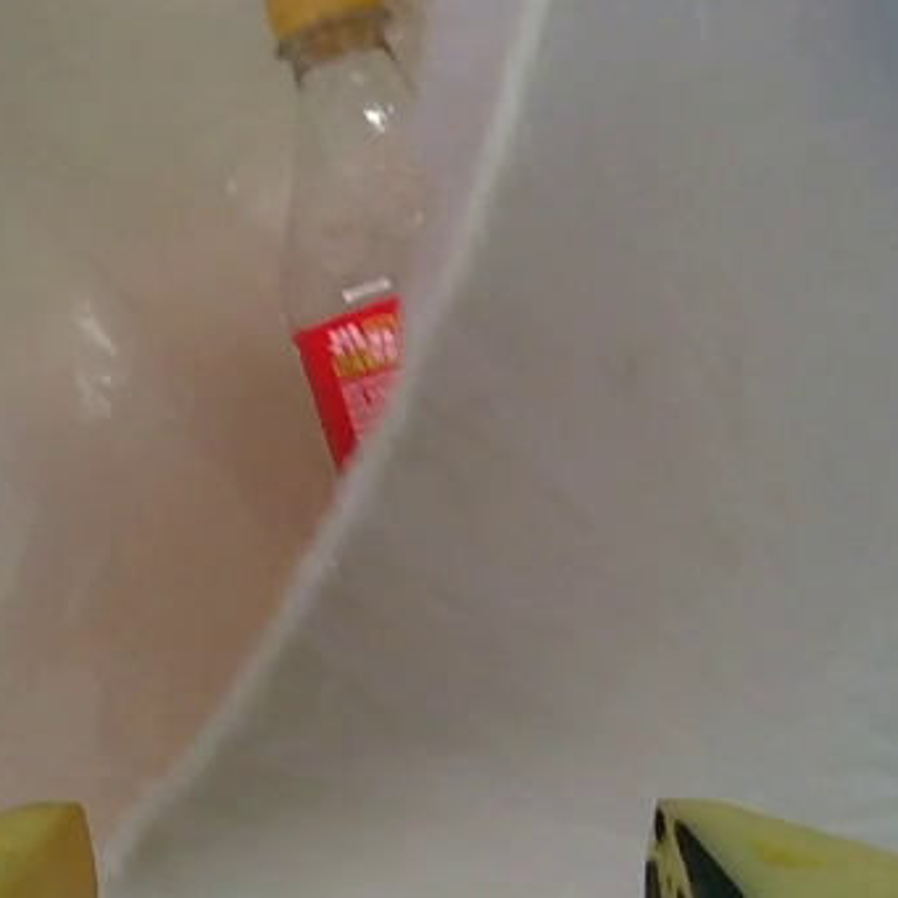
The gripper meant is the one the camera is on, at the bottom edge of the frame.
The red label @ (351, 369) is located 18 centimetres from the end effector's fingertips.
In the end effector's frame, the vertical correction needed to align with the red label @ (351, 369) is 2 centimetres down.
